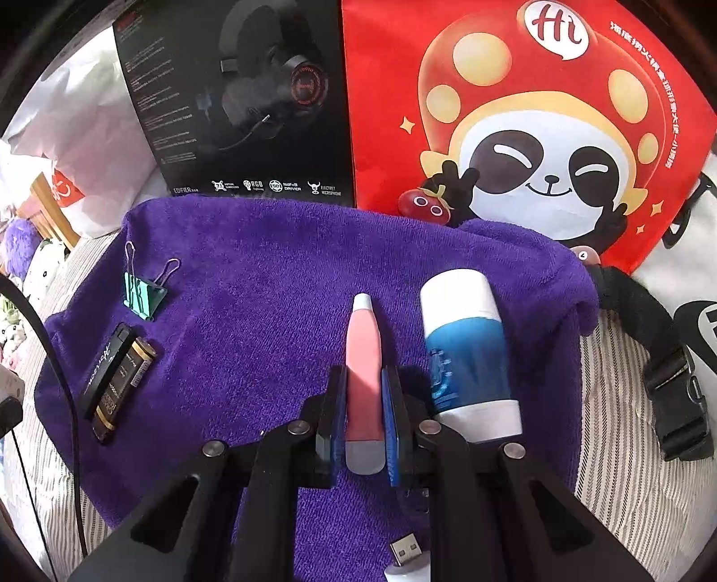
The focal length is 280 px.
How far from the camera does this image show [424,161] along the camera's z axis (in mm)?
132

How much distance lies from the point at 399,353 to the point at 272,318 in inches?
2.81

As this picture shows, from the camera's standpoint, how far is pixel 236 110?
0.468ft

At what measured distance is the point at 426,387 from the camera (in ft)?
0.403

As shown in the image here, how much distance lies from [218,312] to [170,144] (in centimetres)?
17.2

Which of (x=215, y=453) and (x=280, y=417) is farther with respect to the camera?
(x=280, y=417)

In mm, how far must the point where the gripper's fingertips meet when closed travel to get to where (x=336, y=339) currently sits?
26

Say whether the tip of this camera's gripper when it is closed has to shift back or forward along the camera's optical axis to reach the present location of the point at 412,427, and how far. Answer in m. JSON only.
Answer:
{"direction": "back", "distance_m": 0.050}

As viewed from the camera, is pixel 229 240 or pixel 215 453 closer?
pixel 215 453

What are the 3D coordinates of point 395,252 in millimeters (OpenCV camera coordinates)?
(16, -27, 141)

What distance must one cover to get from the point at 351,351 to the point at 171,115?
0.773ft

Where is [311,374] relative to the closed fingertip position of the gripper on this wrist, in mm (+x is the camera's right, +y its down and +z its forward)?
(-27, -2, 1)

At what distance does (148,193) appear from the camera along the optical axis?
21.7 cm

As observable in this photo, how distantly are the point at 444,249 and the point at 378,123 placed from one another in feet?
0.254

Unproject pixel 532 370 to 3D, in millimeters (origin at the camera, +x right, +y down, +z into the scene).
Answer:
(83, 33, 115)

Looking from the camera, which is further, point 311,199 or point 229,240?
point 311,199

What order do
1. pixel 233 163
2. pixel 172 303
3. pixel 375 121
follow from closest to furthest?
pixel 375 121 < pixel 172 303 < pixel 233 163

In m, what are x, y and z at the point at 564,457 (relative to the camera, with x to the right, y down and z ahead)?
(0.080, 0.062, 0.076)

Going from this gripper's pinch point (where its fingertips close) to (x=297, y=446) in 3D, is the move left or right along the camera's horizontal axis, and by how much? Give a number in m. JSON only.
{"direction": "left", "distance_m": 0.020}

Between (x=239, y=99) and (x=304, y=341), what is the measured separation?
16.8cm

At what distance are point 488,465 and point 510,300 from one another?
9.1cm

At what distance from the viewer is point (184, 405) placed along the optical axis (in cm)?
12.1

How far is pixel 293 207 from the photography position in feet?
0.494

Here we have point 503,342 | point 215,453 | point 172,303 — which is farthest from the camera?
point 172,303

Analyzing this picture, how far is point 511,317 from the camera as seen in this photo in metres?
0.130

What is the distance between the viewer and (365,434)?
0.103 meters

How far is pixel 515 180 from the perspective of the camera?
0.121 meters
